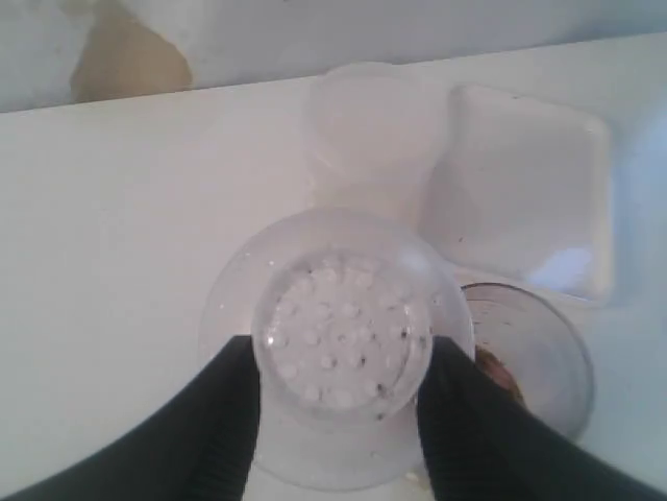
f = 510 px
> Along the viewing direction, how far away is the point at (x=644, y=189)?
509 mm
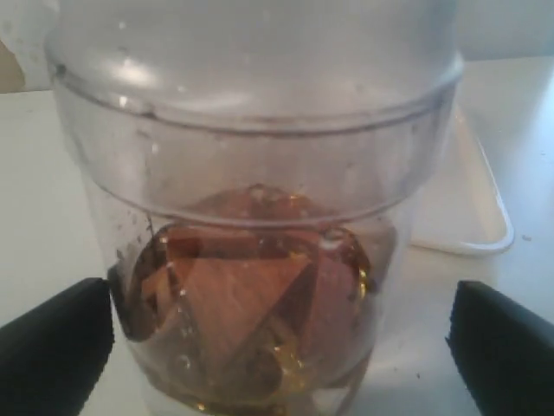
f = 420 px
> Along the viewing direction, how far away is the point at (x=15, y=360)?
78 mm
